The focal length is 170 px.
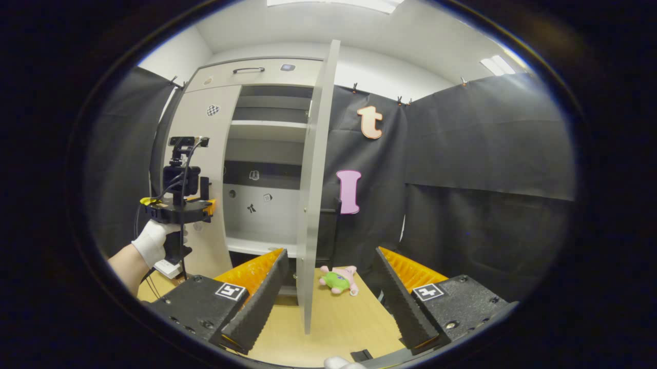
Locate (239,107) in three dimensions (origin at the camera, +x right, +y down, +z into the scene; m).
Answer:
(-0.308, -0.316, 0.436)

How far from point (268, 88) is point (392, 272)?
1.500 feet

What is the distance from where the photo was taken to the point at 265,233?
55.3 centimetres

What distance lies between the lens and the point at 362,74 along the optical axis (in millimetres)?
638

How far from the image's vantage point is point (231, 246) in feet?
1.183

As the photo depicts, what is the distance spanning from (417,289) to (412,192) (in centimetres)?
81.5

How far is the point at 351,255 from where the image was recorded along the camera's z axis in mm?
762

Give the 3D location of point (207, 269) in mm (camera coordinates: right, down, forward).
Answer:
(-250, 187, 225)

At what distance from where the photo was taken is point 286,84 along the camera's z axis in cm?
30.3

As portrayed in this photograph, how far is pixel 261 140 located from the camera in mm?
504

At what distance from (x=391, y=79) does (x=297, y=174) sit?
809 mm

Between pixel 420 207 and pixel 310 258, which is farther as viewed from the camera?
pixel 420 207

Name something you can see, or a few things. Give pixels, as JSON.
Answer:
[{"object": "light wood floor", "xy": [339, 323]}]

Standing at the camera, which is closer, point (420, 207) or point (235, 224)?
point (235, 224)

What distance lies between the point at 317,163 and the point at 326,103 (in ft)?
0.228

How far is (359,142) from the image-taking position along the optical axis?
0.683 m

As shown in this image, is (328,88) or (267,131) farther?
(267,131)

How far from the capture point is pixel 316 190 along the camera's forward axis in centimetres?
15.5
